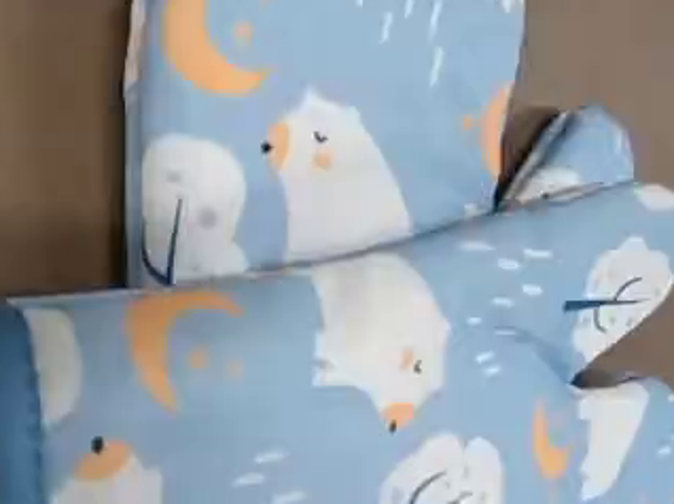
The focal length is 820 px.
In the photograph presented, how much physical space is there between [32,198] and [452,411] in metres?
0.102

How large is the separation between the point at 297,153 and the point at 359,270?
0.090 ft

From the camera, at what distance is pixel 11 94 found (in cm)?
15.6

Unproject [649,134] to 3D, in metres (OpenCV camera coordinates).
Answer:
(0.105, -0.039, 0.297)

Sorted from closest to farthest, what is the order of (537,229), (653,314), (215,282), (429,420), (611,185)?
1. (215,282)
2. (429,420)
3. (537,229)
4. (611,185)
5. (653,314)

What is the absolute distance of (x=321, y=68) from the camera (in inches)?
6.89

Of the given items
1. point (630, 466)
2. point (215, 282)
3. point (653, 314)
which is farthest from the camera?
point (653, 314)

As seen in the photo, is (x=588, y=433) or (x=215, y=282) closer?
(x=215, y=282)

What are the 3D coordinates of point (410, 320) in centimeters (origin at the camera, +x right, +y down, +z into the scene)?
(1.5, 1.5, 17.6)

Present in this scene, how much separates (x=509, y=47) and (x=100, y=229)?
113 millimetres

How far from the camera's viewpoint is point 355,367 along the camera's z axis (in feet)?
0.541

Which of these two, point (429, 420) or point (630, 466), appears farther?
point (630, 466)

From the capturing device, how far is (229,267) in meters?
0.167

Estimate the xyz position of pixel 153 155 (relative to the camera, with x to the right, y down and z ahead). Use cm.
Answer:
(-3.5, -1.8, 15.7)

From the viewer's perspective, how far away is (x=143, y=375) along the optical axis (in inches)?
5.18

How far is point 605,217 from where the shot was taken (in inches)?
8.81

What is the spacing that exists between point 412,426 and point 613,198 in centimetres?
9.1

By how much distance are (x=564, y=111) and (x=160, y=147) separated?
0.143 m

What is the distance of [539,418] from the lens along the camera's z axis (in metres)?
0.215

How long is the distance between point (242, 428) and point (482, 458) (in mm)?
76

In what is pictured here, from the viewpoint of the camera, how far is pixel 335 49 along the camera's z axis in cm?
17.7

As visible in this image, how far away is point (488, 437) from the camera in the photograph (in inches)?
7.83

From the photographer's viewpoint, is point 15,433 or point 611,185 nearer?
point 15,433
